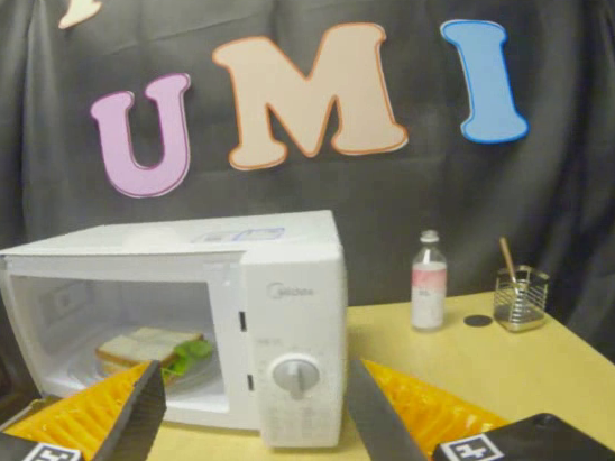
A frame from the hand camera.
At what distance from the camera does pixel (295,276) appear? Depth: 25.9 centimeters.
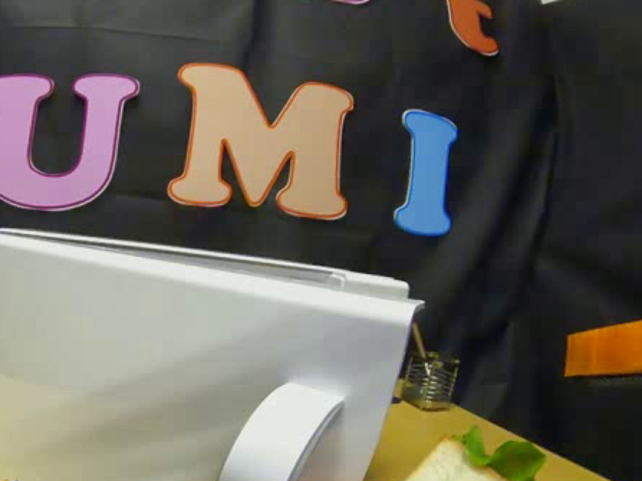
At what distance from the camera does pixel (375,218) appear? Depth: 91.2 centimeters.
